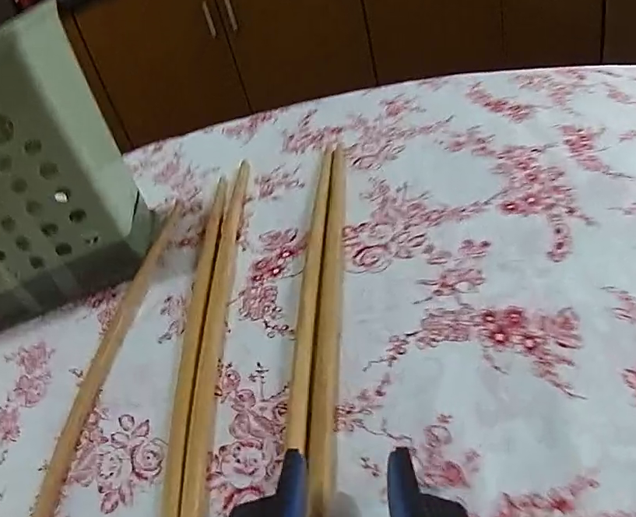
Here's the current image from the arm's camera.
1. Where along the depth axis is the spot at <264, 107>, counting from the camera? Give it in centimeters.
140.3
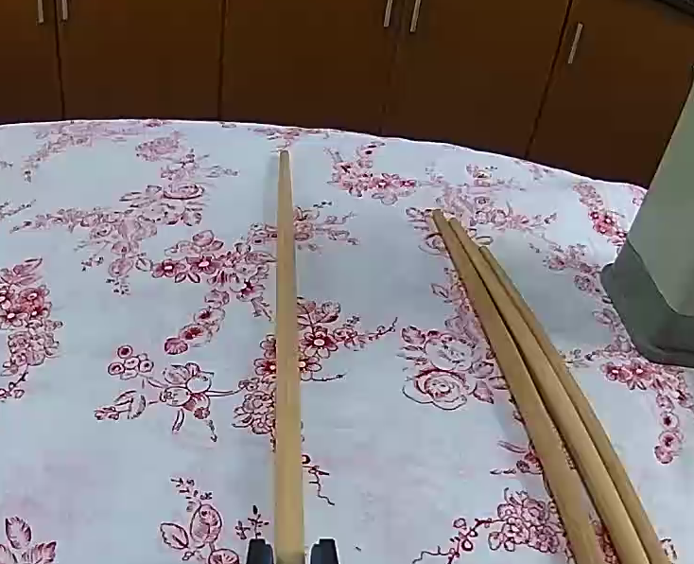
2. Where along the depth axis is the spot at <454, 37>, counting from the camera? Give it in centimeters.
126.1
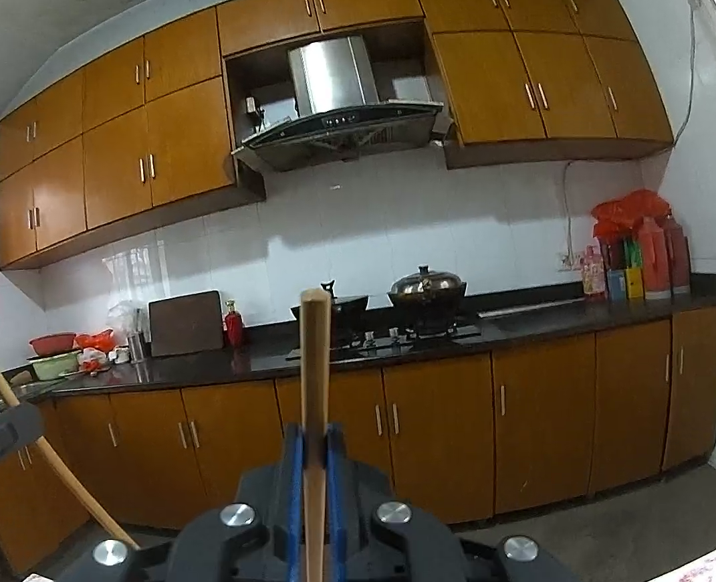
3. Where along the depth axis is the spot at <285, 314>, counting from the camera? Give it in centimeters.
199.0
